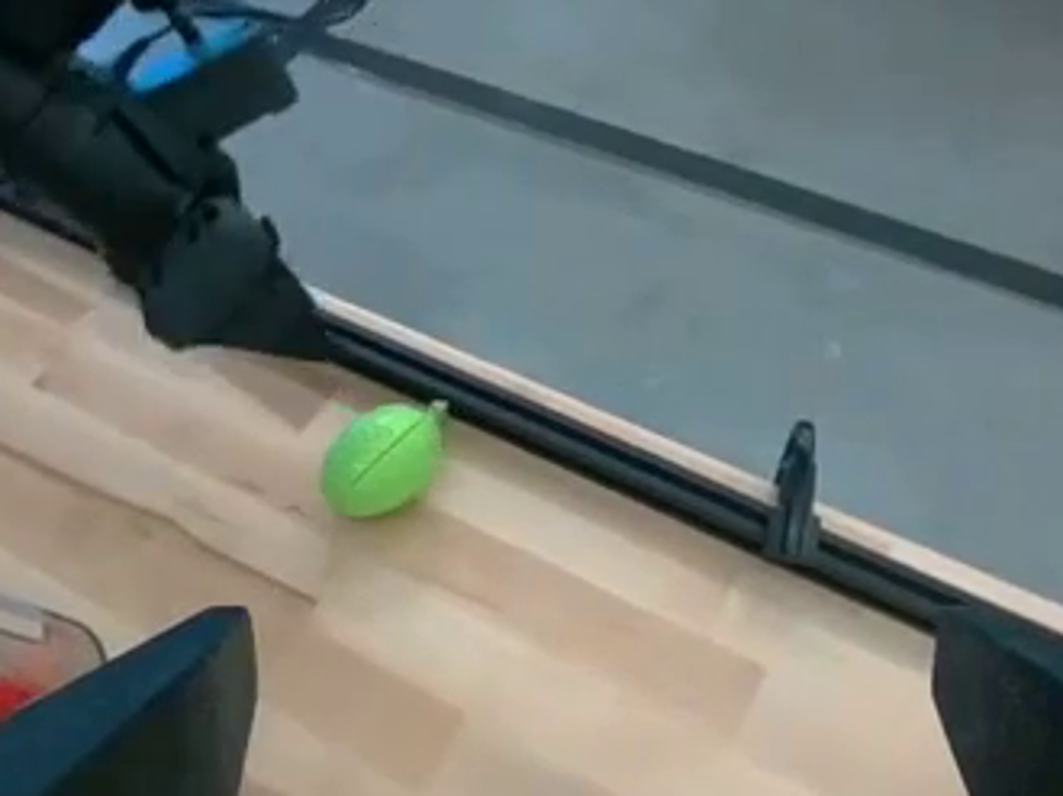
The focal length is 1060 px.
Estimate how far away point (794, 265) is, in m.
1.76
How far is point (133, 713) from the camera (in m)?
0.08
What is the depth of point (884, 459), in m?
1.53
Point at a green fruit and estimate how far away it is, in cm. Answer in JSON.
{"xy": [384, 456], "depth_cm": 52.5}
